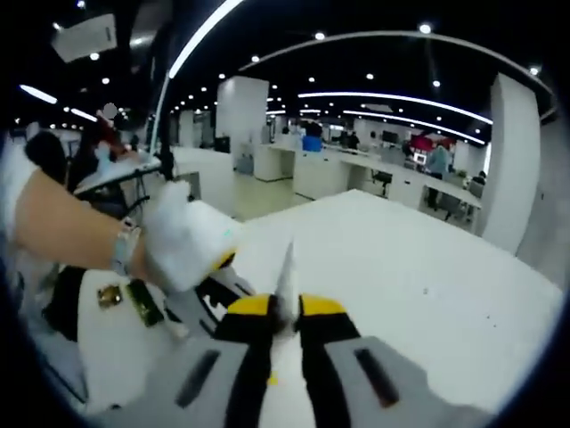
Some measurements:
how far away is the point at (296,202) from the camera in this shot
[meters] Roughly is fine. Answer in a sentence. Relative to the camera, the point at (296,202) sits at a depth of 2.77 meters.
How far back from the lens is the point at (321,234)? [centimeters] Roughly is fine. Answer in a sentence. In this image, the depth of the point at (321,234) is roughly 50 centimeters.
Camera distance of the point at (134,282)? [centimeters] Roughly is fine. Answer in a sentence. The camera sees the point at (134,282) at a depth of 26 centimeters.
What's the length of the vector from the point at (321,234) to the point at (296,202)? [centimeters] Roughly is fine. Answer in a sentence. distance from the point at (321,234) to the point at (296,202) is roughly 228 centimeters
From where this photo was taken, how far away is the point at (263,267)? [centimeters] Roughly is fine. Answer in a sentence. Seen from the camera, the point at (263,267) lies at a depth of 37 centimeters.
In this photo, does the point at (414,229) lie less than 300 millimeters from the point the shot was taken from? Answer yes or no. no
